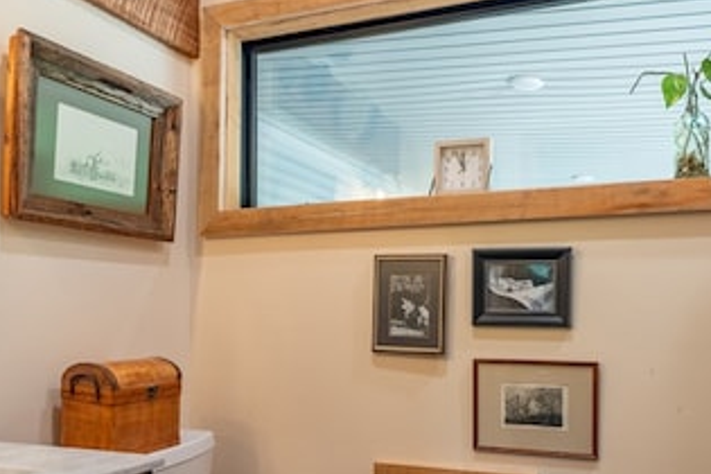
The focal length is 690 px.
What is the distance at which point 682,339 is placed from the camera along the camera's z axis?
1568 mm

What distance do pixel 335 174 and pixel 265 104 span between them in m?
0.36

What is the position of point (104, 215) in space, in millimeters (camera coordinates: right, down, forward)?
(-636, -44, 1846)

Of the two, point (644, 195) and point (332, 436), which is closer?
point (644, 195)

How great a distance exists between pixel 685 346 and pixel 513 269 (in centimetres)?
45

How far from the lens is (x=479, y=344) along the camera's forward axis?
5.84ft

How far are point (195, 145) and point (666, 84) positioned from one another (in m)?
1.36

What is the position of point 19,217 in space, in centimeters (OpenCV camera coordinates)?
(-75, -3, 163)

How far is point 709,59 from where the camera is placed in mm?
1677

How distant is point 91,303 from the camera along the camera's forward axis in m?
1.83

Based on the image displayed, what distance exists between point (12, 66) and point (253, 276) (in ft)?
2.65

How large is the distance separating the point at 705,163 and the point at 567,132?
0.37 m

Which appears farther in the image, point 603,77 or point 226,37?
point 226,37

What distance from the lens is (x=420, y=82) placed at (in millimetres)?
2095

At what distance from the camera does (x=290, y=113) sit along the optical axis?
2.28m

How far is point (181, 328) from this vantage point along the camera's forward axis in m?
2.11

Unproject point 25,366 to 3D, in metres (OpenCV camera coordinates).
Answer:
(-0.76, 0.31, 1.63)

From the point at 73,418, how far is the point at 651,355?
1365 mm

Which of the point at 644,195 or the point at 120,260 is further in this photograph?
the point at 120,260

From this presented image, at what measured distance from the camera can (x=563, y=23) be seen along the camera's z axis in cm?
192

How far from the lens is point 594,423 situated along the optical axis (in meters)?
1.62
